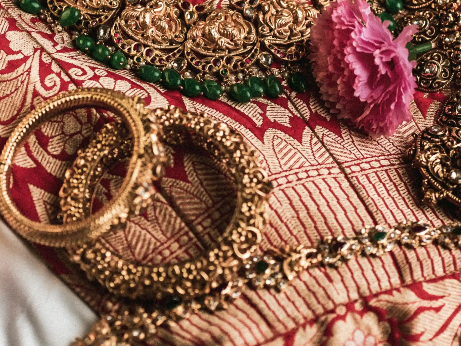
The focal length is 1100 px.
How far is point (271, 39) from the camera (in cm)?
47.5
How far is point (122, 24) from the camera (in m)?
0.471
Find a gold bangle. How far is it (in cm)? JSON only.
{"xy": [192, 268], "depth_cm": 41.1}
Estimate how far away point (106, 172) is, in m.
0.435
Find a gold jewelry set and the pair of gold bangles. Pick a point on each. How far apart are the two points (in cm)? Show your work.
Gold jewelry set: at (185, 24), depth ≈ 47.7 cm
Pair of gold bangles: at (136, 190), depth ≈ 41.2 cm
Offset across the image ≈ 6.6 cm
Depth offset = 47.7 − 41.2 = 6.5 cm
Straight-line distance = √(offset across the image² + depth offset²) = √(6.6² + 6.5²) = 9.3 cm
